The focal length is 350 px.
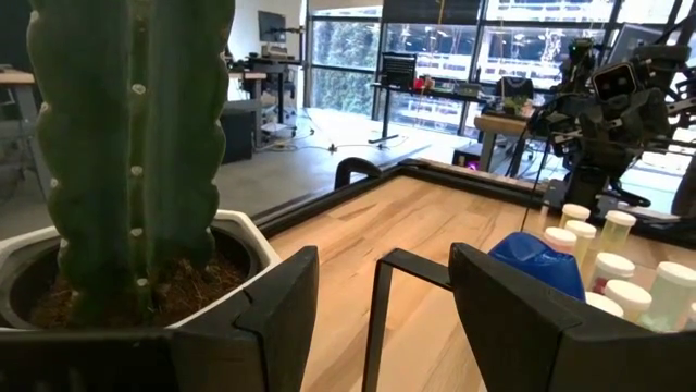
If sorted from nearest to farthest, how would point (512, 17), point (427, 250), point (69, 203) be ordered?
point (69, 203) → point (427, 250) → point (512, 17)

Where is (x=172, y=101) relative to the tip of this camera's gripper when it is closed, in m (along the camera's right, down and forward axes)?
(-0.085, -0.060, 0.037)

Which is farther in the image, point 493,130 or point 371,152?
point 371,152

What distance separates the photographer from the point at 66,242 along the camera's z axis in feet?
0.488

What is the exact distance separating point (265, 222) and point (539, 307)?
1.534 feet

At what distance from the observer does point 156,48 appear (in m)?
0.132

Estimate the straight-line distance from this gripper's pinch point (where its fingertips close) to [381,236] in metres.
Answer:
0.408

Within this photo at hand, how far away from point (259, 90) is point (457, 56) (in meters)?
2.351

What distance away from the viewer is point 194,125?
0.157 meters

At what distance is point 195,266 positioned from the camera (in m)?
0.193

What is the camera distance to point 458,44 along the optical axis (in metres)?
3.967

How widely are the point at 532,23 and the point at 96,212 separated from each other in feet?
14.230

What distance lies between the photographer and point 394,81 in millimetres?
4147

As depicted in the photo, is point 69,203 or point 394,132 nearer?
point 69,203

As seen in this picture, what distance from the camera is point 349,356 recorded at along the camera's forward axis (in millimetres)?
305

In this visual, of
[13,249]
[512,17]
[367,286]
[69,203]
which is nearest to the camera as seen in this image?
[69,203]

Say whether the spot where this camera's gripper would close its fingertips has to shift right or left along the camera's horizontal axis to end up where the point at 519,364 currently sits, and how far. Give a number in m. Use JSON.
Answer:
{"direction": "right", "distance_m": 0.023}

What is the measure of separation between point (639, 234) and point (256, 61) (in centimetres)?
440.1

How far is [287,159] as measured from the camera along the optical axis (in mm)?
3793

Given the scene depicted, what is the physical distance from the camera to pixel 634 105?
1.503ft

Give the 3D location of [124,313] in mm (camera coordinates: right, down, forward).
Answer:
(-109, 54, 167)

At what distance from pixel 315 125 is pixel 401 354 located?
4647 millimetres

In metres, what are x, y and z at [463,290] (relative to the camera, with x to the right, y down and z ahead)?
(0.030, 0.024, 0.095)

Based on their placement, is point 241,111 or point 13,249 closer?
point 13,249

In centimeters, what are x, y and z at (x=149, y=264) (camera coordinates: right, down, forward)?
(-9.5, 3.1, 16.5)

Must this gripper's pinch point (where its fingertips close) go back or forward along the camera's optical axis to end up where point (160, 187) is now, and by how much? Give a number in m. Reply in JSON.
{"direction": "forward", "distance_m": 0.050}

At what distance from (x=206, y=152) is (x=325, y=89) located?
198.92 inches
